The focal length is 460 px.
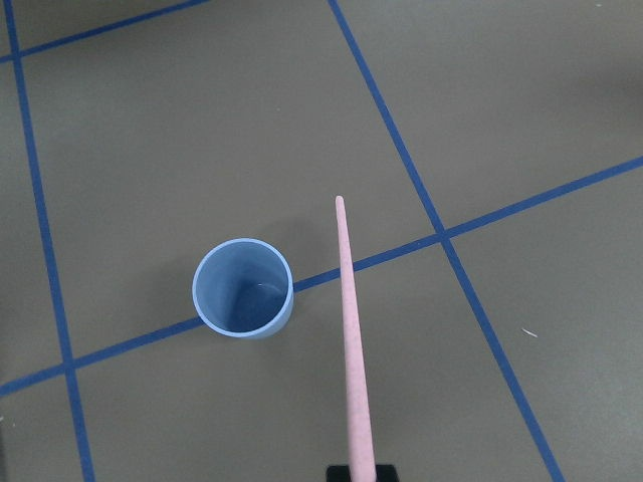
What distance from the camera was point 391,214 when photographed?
488 mm

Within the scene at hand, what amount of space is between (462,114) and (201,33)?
0.33 metres

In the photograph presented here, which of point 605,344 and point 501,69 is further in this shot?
point 501,69

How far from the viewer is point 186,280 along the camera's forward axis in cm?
47.2

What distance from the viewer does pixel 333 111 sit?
1.733 ft

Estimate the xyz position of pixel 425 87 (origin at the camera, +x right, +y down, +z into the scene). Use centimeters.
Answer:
(11.8, -17.5, 53.4)

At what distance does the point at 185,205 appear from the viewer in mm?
498

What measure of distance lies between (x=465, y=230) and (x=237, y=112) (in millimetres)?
285

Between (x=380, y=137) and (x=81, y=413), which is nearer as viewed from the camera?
(x=81, y=413)

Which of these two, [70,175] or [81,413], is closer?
[81,413]

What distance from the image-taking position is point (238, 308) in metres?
0.46

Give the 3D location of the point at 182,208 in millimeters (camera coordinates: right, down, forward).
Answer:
(-150, -33, 497)

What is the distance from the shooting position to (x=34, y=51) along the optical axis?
0.57 meters

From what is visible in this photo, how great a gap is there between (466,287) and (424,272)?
43 mm

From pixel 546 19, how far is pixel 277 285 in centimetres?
45.4

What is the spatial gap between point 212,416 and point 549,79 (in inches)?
20.17

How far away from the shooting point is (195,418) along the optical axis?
43.1 cm

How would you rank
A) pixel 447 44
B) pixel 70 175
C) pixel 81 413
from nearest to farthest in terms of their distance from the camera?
pixel 81 413, pixel 70 175, pixel 447 44

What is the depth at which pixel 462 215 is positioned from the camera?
0.48 metres

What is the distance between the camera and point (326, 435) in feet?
1.39

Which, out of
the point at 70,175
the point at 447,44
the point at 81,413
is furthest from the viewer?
the point at 447,44

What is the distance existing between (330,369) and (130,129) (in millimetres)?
348

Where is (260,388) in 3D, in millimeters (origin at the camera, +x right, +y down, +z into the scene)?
(-58, 140, 438)
